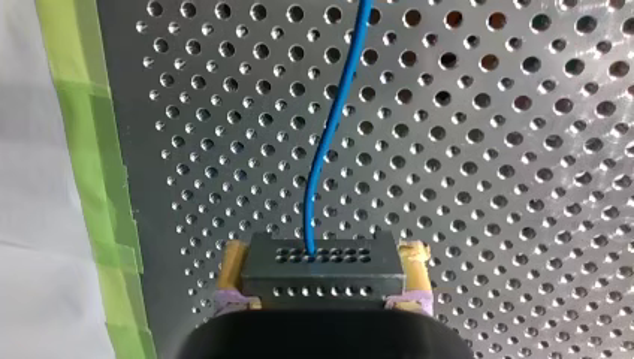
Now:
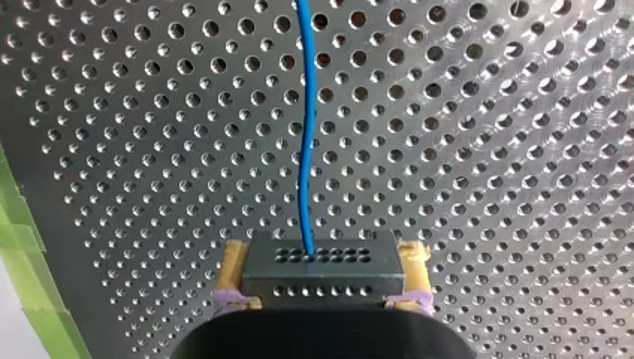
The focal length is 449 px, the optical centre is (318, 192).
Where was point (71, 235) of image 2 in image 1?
[172, 261]
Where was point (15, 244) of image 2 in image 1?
[114, 262]
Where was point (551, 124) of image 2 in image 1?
out of view
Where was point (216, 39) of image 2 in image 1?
[367, 101]
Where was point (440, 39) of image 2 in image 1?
[602, 129]
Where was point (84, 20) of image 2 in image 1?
[240, 68]
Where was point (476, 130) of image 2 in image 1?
[617, 219]
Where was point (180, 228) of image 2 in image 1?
hidden
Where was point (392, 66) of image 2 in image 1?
[545, 148]
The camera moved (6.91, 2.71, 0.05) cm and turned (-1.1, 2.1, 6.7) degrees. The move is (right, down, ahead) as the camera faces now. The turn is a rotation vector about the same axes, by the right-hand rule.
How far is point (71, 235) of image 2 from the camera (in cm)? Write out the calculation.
In image 1: (172, 261)
Lens distortion: small
Without the rotation = (172, 261) rotated by (1.1, -2.1, -6.7) degrees = (163, 271)
Disparity in x = 163 - 71 = 92 px
Pixels from centre = 163 - 318 = -155 px
Depth = (focal length × move right - pixels from centre × move ahead) / disparity = (449 × 6.91 - (-155) × 0.05) / 92 = (3102.59 - (-7.75)) / 92 = 3110.34 / 92 = 33.8 cm
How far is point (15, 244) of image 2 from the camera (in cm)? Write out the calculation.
In image 1: (114, 262)
Lens distortion: small
Without the rotation = (114, 262) rotated by (1.1, -2.1, -6.7) degrees = (104, 279)
Disparity in x = 104 - 15 = 89 px
Pixels from centre = 104 - 318 = -214 px
Depth = (focal length × move right - pixels from centre × move ahead) / disparity = (449 × 6.91 - (-214) × 0.05) / 89 = (3102.59 - (-10.7)) / 89 = 3113.29 / 89 = 35.0 cm
